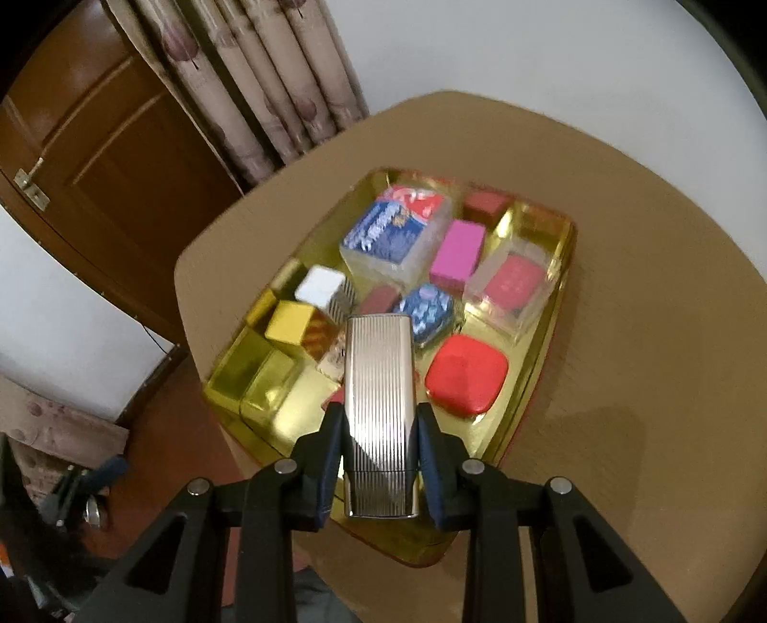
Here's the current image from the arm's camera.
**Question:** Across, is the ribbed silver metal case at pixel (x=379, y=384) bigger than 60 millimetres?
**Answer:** nope

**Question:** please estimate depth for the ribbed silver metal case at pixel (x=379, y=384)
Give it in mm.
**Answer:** The camera is 110 millimetres from the ribbed silver metal case at pixel (x=379, y=384).

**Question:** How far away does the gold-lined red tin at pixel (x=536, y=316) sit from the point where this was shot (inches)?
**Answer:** I'd say 6.8 inches.

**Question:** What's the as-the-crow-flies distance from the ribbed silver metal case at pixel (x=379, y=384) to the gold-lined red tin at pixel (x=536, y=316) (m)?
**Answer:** Roughly 0.124 metres.

